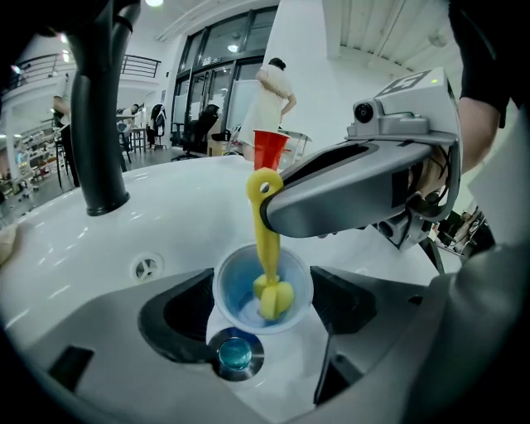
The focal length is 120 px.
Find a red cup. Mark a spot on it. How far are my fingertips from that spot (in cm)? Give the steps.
Where the fingertips would meet: at (271, 267), depth ≈ 11.0 cm
Red cup: at (269, 149), depth ≈ 21.5 cm
Forward = object depth - fingertip depth = 21.5 - 11.0 = 10.5 cm
Right of the fingertips ≈ 0.4 cm
Down from the fingertips ≈ -16.4 cm
Distance = √(forward² + right² + down²) = √(10.5² + 0.4² + (-16.4)²) = 19.5 cm
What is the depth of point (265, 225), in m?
0.071
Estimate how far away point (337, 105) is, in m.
1.515
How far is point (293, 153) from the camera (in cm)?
151.6
